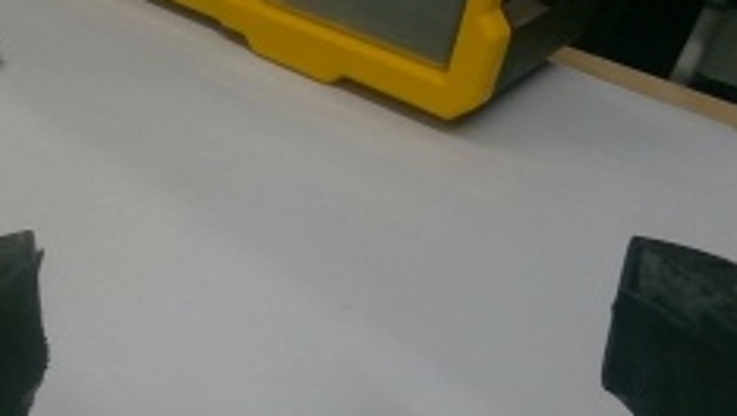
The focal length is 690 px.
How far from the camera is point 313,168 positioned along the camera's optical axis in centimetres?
28.5

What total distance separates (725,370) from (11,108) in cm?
28.3

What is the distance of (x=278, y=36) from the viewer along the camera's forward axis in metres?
0.356

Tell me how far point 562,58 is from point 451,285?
254 mm

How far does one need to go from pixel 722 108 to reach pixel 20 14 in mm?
431

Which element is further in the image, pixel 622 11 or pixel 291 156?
pixel 622 11

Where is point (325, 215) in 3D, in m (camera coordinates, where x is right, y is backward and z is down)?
(-0.017, -0.258, 0.003)

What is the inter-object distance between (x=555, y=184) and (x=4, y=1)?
31.6 centimetres

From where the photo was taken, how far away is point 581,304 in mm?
245

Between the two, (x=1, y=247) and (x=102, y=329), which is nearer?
(x=1, y=247)

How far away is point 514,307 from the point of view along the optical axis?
23.7 cm

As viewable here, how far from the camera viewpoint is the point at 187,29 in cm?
38.4

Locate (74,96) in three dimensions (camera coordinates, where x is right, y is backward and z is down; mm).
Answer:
(-134, -297, -51)

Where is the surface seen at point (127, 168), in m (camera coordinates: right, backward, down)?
(-0.095, -0.259, -0.016)

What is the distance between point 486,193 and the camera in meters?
0.294

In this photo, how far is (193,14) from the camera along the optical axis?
1.323 feet

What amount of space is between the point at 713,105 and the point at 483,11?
0.250m

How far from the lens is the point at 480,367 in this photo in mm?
210

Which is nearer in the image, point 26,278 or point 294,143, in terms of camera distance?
point 26,278

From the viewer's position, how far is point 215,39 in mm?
380

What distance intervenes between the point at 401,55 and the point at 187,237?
153 millimetres

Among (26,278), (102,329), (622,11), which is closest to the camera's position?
(26,278)

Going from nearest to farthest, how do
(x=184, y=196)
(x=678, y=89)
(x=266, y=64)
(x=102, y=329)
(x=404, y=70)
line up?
(x=102, y=329) → (x=184, y=196) → (x=404, y=70) → (x=266, y=64) → (x=678, y=89)
